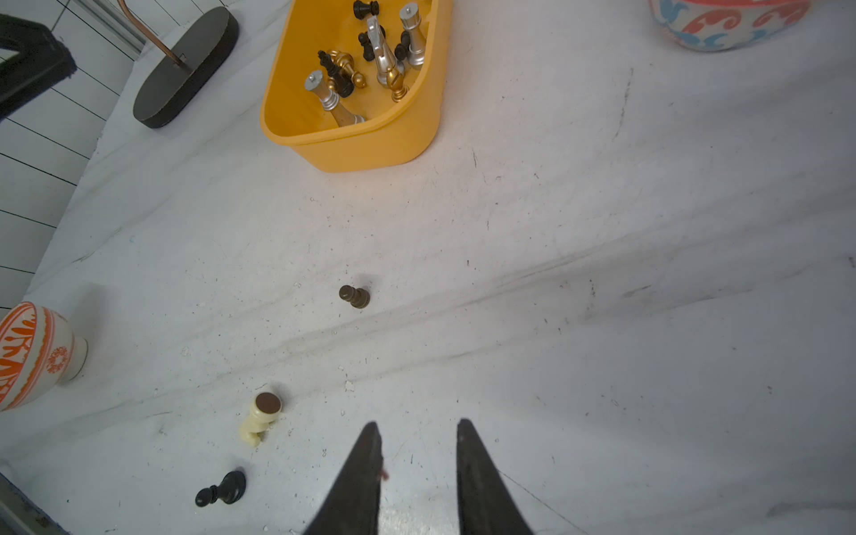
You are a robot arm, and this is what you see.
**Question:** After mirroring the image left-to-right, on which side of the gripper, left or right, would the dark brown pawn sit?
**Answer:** right

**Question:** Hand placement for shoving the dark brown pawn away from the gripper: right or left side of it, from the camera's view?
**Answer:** right

